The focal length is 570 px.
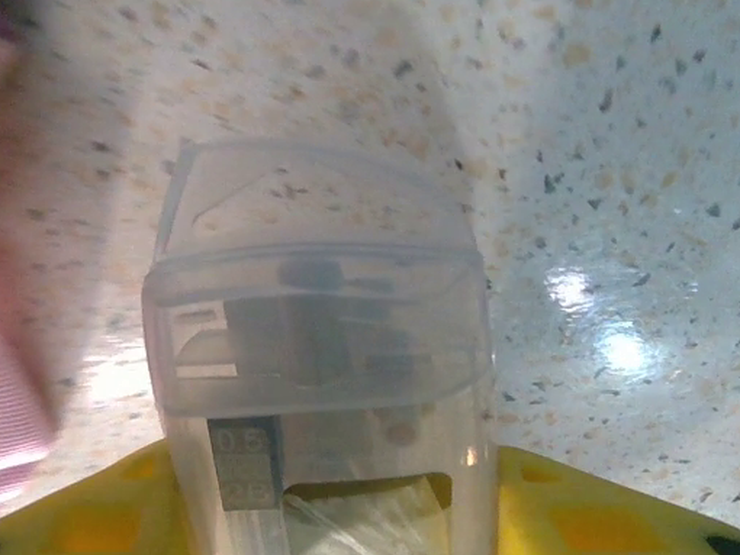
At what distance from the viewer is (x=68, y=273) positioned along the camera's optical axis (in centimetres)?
11.8

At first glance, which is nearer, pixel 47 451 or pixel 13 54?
pixel 13 54

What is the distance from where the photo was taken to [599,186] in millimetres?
107

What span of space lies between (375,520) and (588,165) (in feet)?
0.238

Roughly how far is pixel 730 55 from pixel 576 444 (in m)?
0.082

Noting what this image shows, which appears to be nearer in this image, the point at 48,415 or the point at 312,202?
the point at 312,202

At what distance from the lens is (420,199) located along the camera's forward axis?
0.107 m

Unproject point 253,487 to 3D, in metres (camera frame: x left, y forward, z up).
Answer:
(0.018, 0.085, -0.032)

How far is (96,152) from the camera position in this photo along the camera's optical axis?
4.28 inches

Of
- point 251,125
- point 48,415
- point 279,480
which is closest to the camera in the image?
point 279,480

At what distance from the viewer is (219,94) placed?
0.341ft

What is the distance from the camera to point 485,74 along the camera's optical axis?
0.331 feet

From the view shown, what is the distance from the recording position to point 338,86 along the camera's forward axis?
0.103 metres

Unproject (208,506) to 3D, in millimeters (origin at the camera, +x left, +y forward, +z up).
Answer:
(24, 83, -34)

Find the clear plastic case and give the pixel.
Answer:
(317, 320)

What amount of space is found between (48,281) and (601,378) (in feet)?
0.393

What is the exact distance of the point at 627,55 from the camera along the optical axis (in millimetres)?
99

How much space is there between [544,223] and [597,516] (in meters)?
0.055
